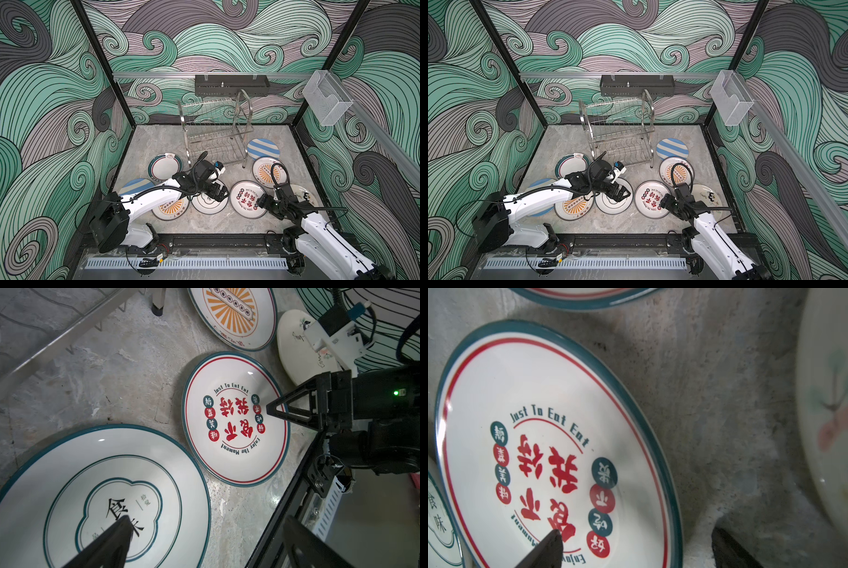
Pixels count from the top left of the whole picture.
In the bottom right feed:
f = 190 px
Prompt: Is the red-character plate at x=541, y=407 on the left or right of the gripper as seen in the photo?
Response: Left

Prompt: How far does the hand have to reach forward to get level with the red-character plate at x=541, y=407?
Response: Approx. 54 mm

